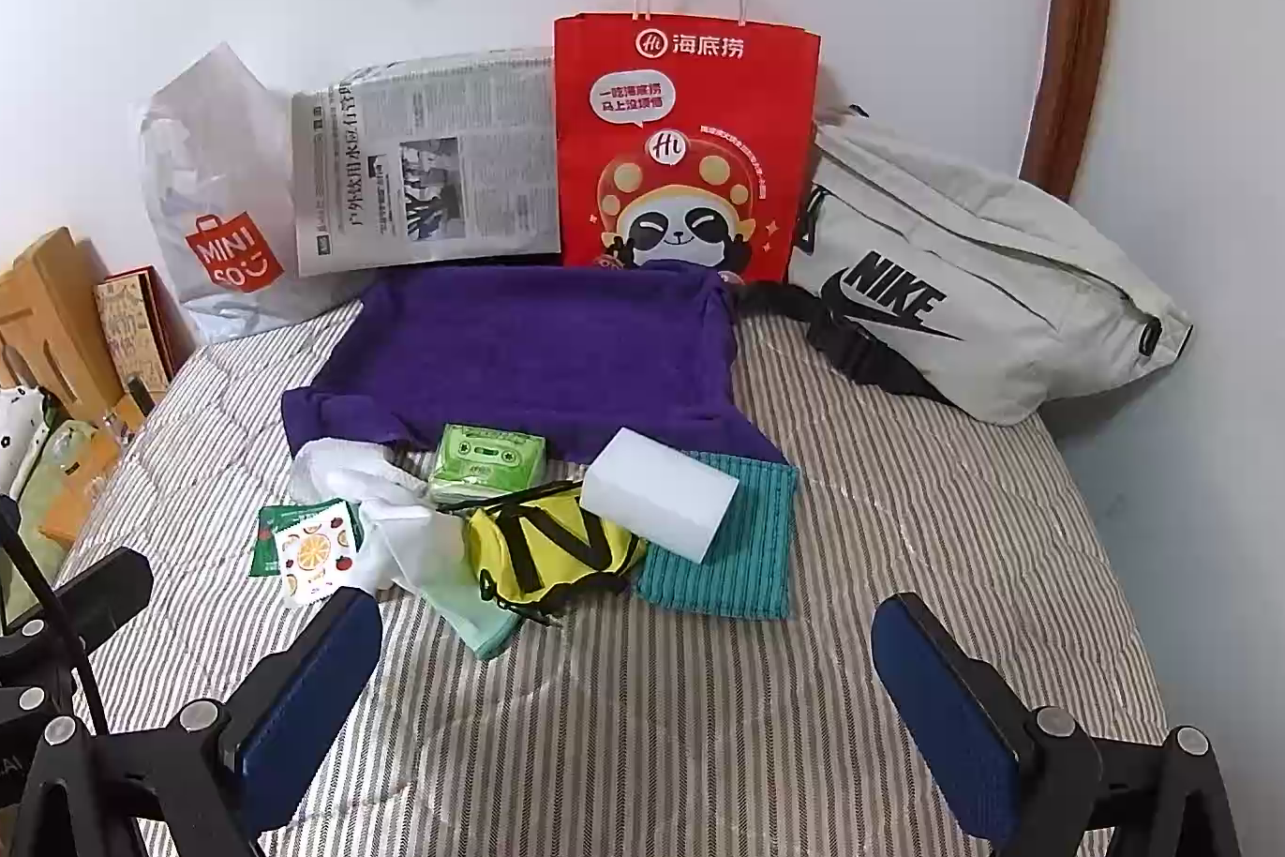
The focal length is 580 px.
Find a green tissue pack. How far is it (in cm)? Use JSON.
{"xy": [484, 458], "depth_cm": 38.0}
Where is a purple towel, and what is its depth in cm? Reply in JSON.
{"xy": [542, 352], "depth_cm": 50.2}
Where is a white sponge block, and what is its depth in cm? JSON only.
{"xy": [659, 494], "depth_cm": 32.2}
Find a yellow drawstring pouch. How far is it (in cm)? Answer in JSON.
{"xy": [555, 540], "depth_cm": 34.0}
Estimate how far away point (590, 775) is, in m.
0.262
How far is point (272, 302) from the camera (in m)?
0.519
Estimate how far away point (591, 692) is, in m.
0.296
